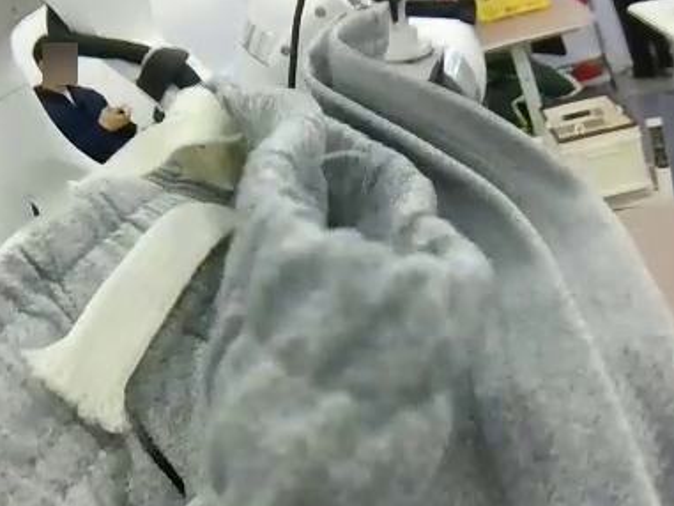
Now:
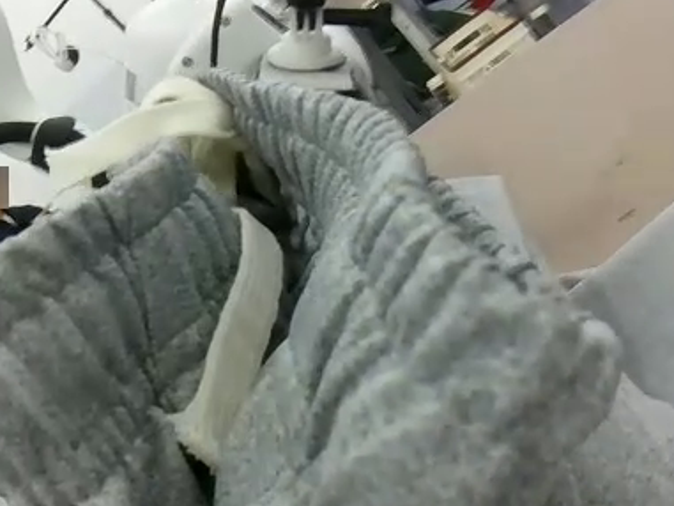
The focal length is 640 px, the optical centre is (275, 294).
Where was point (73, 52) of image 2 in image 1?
out of view
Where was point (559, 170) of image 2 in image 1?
out of view
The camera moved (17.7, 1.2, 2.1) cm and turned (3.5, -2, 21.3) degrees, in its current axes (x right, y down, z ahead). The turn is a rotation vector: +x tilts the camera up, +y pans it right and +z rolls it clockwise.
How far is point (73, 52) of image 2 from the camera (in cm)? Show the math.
In image 1: out of view, so can't triangulate
Depth ≈ 242.2 cm
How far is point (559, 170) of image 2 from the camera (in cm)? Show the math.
In image 1: out of view, so can't triangulate
Depth ≈ 43.6 cm
